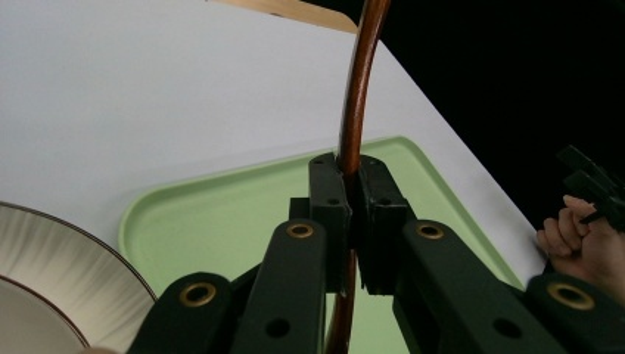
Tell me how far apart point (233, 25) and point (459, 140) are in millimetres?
428

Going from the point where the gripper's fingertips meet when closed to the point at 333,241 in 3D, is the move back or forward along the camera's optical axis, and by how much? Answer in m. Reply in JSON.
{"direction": "back", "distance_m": 0.030}

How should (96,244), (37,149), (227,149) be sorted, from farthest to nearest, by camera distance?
(227,149) > (37,149) > (96,244)

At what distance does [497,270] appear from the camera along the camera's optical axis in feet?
1.279

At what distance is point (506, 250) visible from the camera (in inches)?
17.38

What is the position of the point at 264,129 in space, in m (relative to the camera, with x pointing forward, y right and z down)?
(0.304, -0.046, -0.046)

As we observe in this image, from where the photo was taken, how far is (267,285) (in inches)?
2.27

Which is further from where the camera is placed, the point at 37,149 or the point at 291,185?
the point at 291,185

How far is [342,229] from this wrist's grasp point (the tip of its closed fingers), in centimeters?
3.2

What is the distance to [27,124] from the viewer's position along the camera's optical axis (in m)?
0.189

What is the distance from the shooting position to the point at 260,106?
1.045 feet

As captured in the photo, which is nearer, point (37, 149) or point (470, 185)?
point (37, 149)

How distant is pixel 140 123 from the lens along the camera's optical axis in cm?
23.2

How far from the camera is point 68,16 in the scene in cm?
24.9

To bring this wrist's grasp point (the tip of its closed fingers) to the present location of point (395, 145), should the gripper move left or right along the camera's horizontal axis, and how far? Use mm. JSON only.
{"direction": "right", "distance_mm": 100}

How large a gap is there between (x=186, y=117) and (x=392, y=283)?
227 mm

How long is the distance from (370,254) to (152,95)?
0.236m

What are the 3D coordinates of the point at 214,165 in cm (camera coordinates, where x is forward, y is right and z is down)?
(24.8, -7.6, -0.9)

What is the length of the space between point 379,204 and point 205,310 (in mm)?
47

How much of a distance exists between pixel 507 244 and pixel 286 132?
362mm

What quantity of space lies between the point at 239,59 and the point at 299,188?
16.4cm

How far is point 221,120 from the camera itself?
0.278m

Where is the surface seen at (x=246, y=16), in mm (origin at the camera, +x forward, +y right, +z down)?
(405, -84, -204)

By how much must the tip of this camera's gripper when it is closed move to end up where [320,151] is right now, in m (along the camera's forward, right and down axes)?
(0.219, -0.002, -0.029)

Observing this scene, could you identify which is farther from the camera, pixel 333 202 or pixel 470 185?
pixel 470 185

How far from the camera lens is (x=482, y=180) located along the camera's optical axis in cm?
53.4

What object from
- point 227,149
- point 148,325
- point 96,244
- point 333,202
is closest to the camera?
point 148,325
